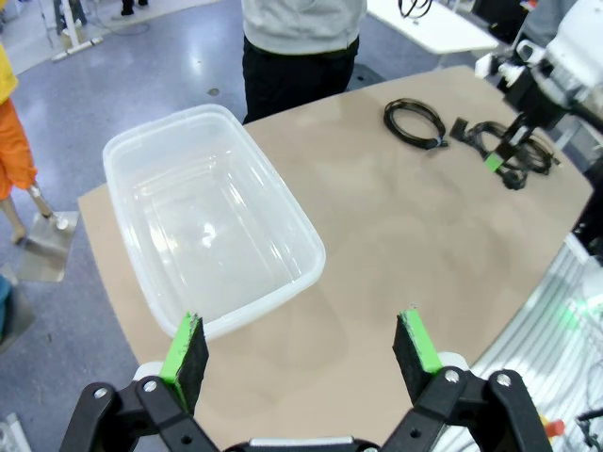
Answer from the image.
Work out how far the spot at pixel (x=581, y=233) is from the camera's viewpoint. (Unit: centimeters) 167.7 centimeters
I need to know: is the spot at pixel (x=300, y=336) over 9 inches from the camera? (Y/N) Y
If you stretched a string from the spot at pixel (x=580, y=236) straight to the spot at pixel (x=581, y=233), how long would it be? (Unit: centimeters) 3.0 centimeters
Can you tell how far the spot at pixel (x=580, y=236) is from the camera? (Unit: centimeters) 169.2 centimeters
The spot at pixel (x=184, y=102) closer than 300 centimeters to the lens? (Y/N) Y
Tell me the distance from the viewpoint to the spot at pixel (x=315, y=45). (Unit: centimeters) 77.6 centimeters
